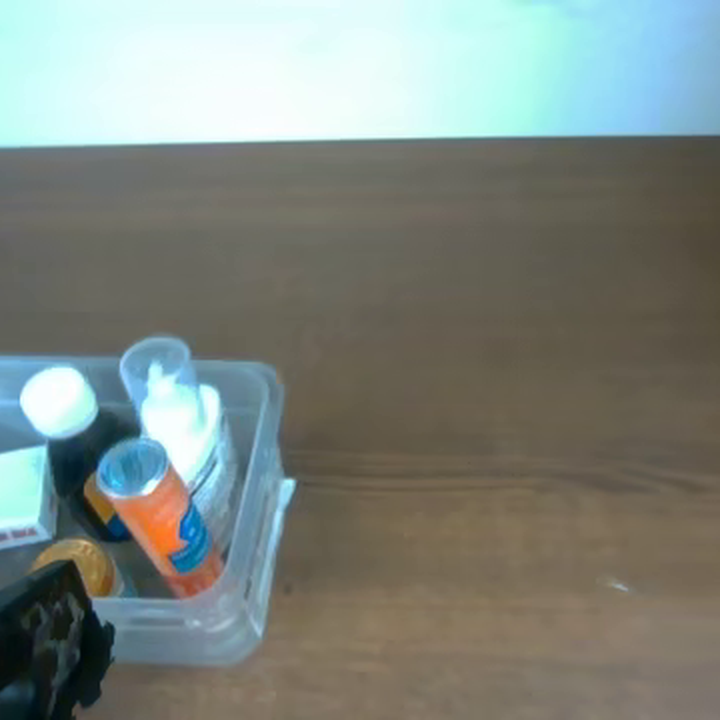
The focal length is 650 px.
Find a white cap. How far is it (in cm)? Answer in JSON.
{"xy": [59, 401], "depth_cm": 30.5}
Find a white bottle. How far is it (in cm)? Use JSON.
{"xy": [179, 403], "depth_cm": 28.7}
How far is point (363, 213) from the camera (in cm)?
59.6
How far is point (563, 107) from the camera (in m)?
0.661
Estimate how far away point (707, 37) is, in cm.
61.0
